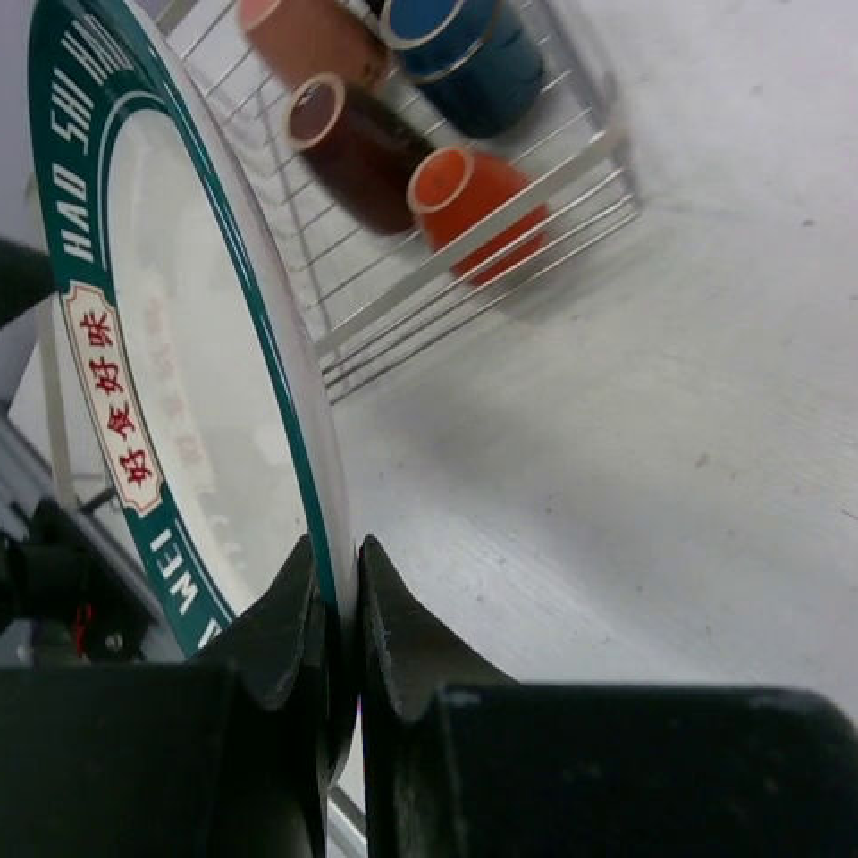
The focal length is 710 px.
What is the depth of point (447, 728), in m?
0.033
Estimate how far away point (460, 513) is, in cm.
40.4
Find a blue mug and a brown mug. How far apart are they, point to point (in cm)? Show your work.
Blue mug: at (479, 72), depth: about 35.4 cm
Brown mug: at (356, 143), depth: about 36.7 cm
Difference across the image: about 7.0 cm
Depth difference = 36.7 - 35.4 = 1.3 cm
Total distance = sqrt(difference across the image^2 + depth difference^2) = sqrt(7.0^2 + 1.3^2) = 7.1 cm
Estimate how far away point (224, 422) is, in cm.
22.8
